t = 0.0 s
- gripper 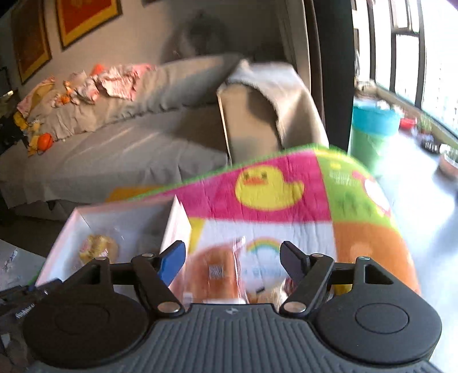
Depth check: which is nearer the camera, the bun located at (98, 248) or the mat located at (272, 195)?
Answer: the bun
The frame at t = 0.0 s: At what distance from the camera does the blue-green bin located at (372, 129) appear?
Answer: 96.4 cm
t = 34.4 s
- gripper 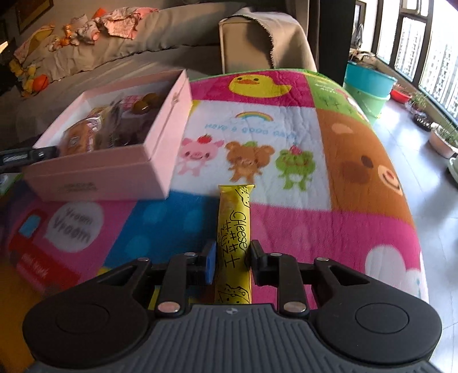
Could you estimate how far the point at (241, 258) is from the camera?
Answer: 12.9 cm
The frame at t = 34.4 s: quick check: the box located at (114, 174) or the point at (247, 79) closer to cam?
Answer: the box located at (114, 174)
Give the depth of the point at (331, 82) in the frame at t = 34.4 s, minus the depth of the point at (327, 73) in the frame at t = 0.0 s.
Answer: -38.2 cm
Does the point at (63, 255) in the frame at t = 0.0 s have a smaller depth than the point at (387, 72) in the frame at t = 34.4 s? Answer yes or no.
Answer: yes
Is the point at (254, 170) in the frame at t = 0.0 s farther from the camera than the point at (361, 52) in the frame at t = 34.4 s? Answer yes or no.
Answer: no
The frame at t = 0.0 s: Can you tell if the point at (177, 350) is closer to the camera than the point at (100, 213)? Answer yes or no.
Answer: yes
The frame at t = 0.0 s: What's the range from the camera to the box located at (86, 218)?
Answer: 29.1 cm
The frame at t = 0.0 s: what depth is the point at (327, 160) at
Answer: 40.7 cm
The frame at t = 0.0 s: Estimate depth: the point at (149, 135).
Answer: 84.8 cm
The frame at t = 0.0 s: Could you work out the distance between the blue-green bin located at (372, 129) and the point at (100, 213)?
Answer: 125.6 cm
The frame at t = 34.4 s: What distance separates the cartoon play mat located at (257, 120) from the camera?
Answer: 29.1 cm
